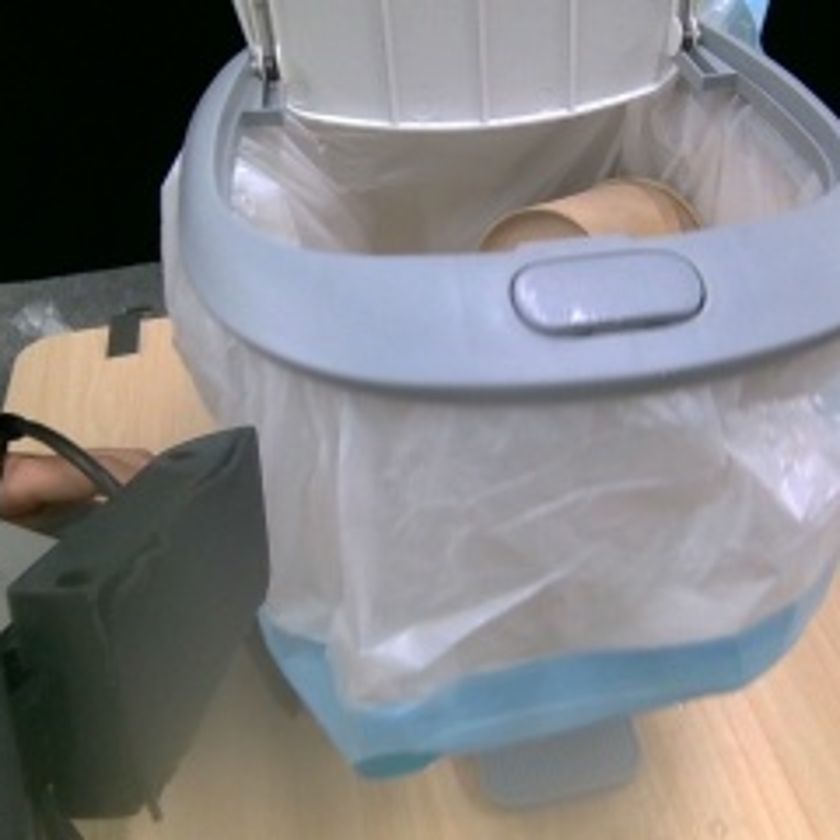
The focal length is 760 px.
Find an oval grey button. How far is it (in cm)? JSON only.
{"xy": [610, 292], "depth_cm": 15.7}
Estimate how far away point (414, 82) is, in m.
0.268
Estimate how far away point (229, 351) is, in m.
0.172
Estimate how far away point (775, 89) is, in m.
0.240
